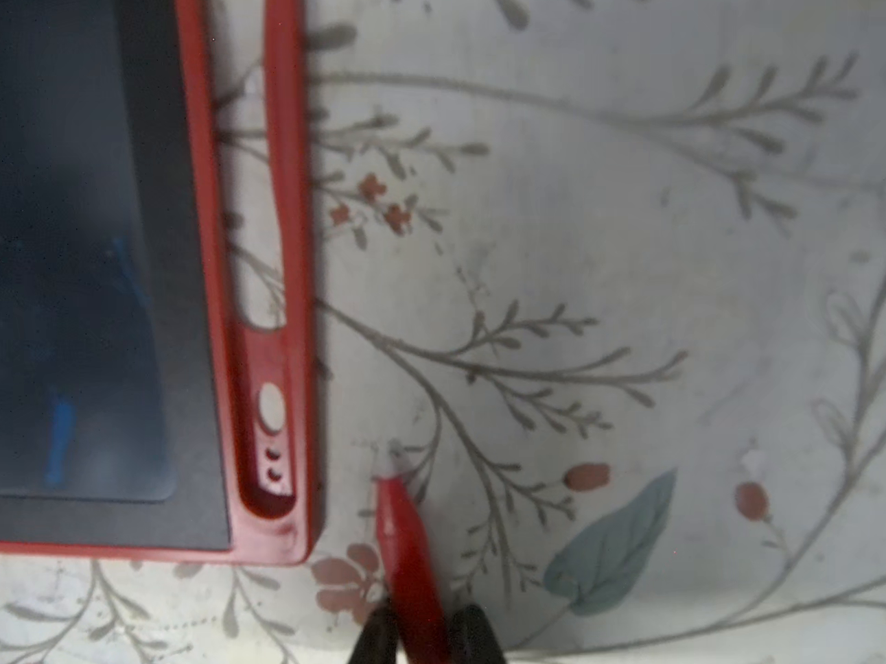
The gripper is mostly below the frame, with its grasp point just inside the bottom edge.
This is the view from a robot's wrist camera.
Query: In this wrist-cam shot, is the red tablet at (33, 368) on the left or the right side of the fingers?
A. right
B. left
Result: B. left
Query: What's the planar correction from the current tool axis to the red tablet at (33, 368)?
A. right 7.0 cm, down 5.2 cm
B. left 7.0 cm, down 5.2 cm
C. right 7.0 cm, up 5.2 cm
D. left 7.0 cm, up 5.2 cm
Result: D. left 7.0 cm, up 5.2 cm
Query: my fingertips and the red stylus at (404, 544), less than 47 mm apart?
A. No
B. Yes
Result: B. Yes
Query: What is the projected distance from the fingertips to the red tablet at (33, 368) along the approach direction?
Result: 0.8 cm
